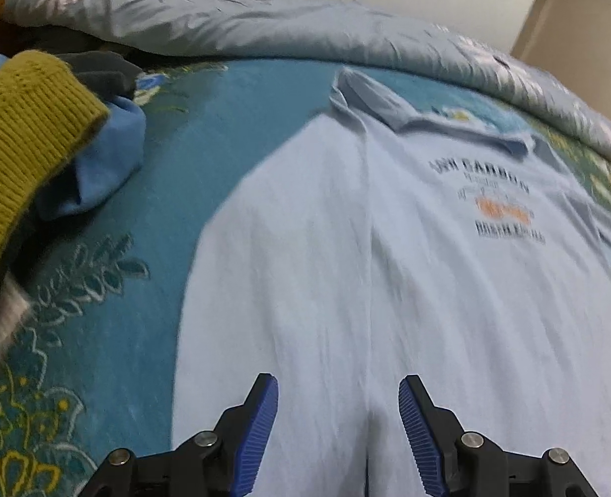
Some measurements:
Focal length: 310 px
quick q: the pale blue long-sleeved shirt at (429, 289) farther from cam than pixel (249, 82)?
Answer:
No
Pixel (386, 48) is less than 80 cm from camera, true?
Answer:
Yes
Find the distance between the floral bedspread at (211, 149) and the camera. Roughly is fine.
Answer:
Around 26 cm
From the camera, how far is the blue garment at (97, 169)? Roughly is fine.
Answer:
Around 19 cm
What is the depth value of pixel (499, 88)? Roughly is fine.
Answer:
Around 48 cm
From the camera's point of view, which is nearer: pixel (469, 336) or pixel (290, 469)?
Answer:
Pixel (290, 469)
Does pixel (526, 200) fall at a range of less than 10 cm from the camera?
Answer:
No
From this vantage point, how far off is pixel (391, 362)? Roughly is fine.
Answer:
Around 15 cm
